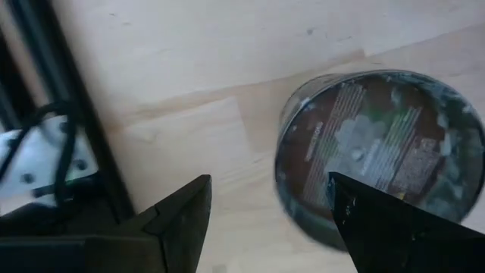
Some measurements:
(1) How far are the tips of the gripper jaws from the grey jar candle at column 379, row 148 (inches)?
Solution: 2.0 inches.
